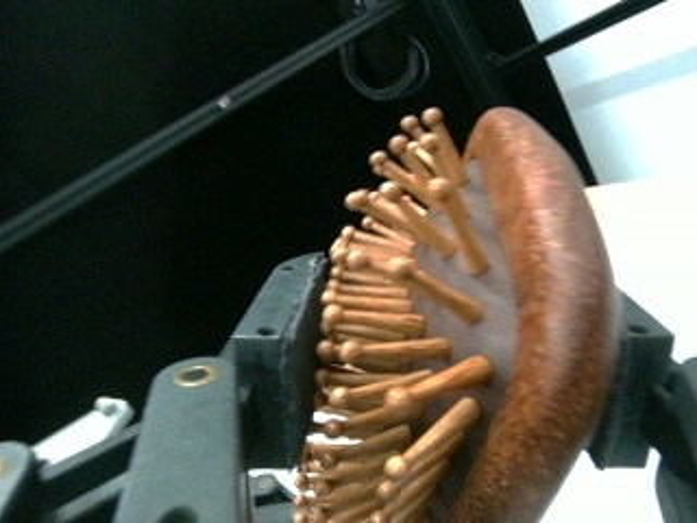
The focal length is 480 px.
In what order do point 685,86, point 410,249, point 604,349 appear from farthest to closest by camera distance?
point 685,86
point 410,249
point 604,349

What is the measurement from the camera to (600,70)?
138.3cm

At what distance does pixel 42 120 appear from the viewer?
1116 mm

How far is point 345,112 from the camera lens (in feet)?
4.632

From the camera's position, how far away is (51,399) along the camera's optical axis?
1189 millimetres

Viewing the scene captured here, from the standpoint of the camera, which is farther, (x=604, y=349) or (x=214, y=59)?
(x=214, y=59)

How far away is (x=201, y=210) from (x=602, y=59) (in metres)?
1.240

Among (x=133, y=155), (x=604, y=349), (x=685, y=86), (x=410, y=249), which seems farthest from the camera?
(x=685, y=86)

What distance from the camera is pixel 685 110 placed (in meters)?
1.259

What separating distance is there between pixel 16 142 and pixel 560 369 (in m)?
1.321

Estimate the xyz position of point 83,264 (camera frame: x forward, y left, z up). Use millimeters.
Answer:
(1169, 618, -8)

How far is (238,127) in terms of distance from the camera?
1.278 metres

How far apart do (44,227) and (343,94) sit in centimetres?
83.2

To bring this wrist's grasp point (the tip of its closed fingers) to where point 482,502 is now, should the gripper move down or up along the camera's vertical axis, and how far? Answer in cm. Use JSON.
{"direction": "down", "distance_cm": 2.7}

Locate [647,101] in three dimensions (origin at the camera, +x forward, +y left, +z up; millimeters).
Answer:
(1321, -888, 476)

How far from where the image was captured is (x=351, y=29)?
4.332 feet

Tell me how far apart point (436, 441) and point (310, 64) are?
1327 millimetres

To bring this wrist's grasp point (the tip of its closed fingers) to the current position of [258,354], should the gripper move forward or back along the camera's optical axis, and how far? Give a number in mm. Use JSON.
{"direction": "back", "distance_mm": 33}

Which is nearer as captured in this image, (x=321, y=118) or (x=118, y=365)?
(x=118, y=365)

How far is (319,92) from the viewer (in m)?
1.374

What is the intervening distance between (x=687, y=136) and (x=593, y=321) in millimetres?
1609

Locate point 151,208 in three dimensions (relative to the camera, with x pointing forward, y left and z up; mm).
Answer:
(1207, 479, 131)

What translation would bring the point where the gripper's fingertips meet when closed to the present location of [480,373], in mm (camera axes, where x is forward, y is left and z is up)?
(-36, -2, -12)

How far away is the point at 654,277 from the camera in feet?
1.129

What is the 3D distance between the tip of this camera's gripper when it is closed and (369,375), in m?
0.032

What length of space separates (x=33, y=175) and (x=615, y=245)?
47.08 inches

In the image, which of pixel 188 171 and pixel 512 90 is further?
pixel 512 90
